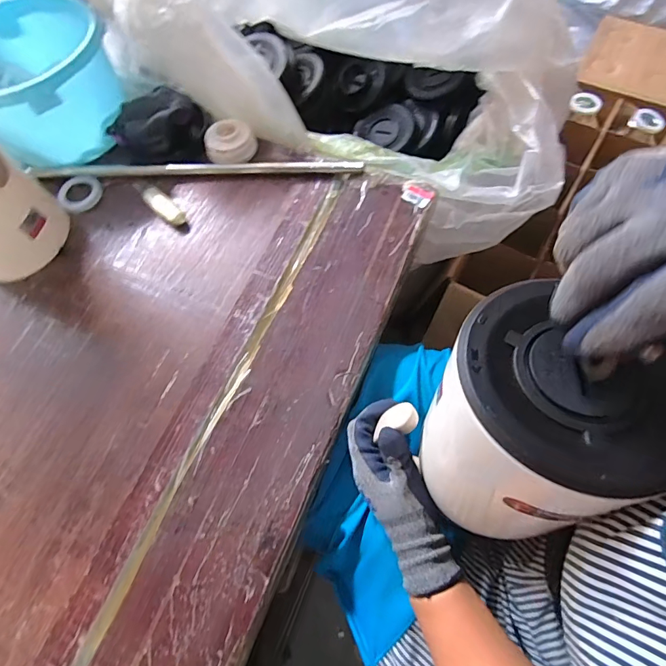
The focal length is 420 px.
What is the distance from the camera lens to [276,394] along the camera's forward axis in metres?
0.448

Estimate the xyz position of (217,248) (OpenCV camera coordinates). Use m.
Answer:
(-0.147, -0.108, 0.533)

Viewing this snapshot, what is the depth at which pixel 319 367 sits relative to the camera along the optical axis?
1.499 ft

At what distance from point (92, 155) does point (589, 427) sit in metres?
0.668

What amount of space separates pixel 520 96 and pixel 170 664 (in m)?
0.759

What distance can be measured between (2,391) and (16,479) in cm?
10.5

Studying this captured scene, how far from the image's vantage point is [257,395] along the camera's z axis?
0.449m

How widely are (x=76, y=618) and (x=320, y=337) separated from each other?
0.343 meters

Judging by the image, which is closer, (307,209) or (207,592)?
(207,592)

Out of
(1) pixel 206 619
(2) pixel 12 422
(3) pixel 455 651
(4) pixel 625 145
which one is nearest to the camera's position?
(3) pixel 455 651

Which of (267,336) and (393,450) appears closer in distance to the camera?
(393,450)

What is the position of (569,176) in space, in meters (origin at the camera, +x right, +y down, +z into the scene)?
(0.451, -0.297, 0.798)

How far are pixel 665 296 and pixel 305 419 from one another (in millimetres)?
327

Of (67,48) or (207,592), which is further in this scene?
(67,48)

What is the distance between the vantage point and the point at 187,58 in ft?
1.727

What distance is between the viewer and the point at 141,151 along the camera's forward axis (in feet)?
1.889

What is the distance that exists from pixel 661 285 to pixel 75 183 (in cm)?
67.4

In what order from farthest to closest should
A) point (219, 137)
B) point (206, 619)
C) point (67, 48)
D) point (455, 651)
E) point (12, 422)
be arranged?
point (67, 48) > point (219, 137) > point (12, 422) > point (206, 619) > point (455, 651)

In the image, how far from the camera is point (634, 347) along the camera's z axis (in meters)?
0.186

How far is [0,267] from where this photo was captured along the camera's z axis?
52.6cm

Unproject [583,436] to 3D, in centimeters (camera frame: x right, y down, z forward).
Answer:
(12.9, 5.3, 21.6)

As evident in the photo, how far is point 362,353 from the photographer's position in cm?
46.2

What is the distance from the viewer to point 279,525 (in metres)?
0.394
